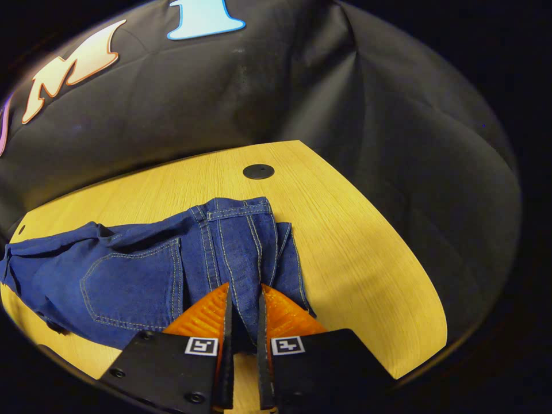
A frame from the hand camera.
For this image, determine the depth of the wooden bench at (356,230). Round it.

22cm.

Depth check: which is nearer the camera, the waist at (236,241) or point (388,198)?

The waist at (236,241).

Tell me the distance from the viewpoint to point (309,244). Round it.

20cm.

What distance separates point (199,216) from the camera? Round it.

19cm.

